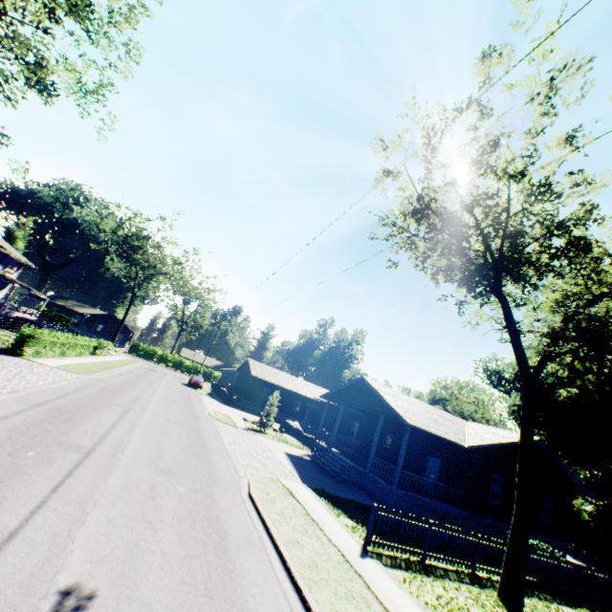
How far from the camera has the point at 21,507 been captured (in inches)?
224

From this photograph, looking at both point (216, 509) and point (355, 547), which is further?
point (355, 547)

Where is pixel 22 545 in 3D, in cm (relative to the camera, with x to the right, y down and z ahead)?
(-448, 379, 484)

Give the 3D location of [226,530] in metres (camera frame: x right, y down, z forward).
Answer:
(-2.01, 5.66, 7.72)

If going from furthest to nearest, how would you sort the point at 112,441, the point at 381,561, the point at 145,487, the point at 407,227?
the point at 407,227 > the point at 112,441 > the point at 381,561 > the point at 145,487

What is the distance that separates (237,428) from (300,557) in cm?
1638

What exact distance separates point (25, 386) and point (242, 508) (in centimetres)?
1116

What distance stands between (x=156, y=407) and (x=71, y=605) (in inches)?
657

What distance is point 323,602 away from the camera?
20.0 ft

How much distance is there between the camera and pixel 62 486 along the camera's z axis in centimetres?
689

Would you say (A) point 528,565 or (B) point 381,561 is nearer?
(B) point 381,561

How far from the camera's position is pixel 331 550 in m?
8.56

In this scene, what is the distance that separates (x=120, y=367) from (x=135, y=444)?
25.6 metres

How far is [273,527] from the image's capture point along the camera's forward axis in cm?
862

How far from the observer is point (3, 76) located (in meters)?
10.8

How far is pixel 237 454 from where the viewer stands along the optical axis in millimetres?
15383

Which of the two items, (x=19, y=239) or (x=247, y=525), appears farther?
(x=19, y=239)

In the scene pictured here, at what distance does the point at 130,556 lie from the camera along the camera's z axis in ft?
18.1

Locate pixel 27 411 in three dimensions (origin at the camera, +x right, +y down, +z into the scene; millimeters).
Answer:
(-9529, 3612, 10461)

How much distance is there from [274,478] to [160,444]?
507cm

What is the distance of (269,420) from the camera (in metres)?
26.8

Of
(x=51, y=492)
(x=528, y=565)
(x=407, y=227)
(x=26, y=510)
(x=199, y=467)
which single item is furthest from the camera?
(x=407, y=227)

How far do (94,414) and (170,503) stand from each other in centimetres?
747
